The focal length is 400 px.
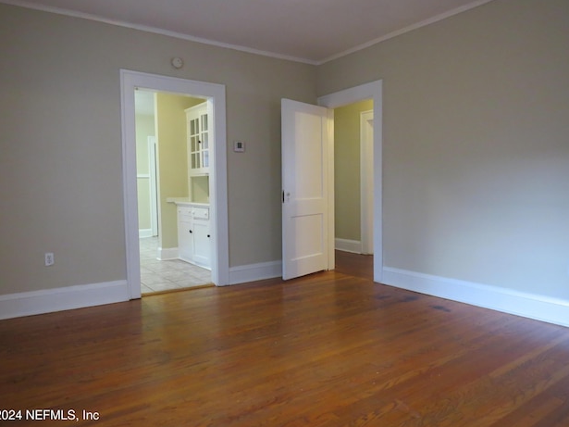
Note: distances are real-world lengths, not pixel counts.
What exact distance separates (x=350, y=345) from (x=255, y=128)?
2.72 meters

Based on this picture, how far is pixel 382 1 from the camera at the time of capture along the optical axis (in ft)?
10.6

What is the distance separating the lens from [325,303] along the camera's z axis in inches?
140

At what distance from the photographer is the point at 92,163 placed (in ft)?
11.6

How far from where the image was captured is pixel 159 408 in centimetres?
186

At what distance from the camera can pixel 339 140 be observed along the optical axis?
6407mm

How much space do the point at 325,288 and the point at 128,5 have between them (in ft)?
10.2

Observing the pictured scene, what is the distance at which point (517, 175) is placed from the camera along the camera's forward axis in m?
3.12

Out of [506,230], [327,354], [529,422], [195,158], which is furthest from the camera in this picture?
[195,158]

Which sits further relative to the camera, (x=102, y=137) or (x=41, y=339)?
(x=102, y=137)

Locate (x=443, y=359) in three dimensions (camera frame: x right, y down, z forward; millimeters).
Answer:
(938, 862, 2361)

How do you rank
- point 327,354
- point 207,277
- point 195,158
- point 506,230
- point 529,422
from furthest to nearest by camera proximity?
point 195,158 > point 207,277 > point 506,230 > point 327,354 > point 529,422

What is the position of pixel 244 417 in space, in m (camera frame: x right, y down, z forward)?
(-0.18, 0.91, 1.79)

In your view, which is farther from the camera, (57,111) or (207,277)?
(207,277)

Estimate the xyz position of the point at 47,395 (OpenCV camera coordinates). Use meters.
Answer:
(-1.20, 0.92, 2.00)

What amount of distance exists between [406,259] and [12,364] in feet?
10.8

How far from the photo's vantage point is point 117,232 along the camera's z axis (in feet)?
12.0

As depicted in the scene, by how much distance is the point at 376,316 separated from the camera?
317 cm

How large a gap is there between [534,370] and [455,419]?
783 mm

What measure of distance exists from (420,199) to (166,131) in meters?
3.78

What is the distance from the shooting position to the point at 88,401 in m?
1.93

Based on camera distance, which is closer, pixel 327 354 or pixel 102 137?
pixel 327 354

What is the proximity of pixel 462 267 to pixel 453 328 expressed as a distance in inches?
31.7
